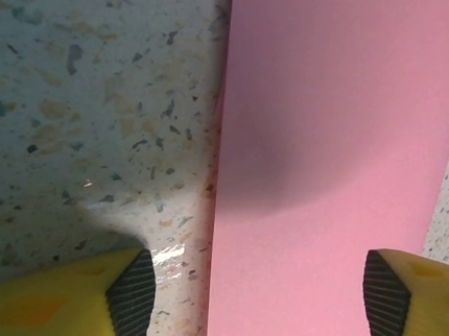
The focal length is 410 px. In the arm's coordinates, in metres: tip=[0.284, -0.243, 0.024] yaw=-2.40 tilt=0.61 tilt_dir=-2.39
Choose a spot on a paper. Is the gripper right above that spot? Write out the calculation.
Paper: pixel (368, 77)
Spot straight below the gripper: (226, 232)
Error right in the picture ≈ 0.045 m
Error up in the picture ≈ 0.032 m
Picture right, in the arm's axes = (cos(yaw), sin(yaw)) = (cos(-2.40), sin(-2.40)) = (-0.737, -0.675)
Picture up, in the arm's axes = (-sin(yaw), cos(yaw)) = (0.675, -0.737)
Move = error right × picture right + error up × picture up = 0.045 × (-0.737, -0.675) + 0.032 × (0.675, -0.737) = (-0.012, -0.054) m
New position = tip + move = (0.284, -0.243) + (-0.012, -0.054) = (0.272, -0.297) m
Distance to move = √((-0.012)² + (-0.054)²) = 0.055 m
Lined up (within 0.02 m)? 0.055 ≥ 0.02, so no
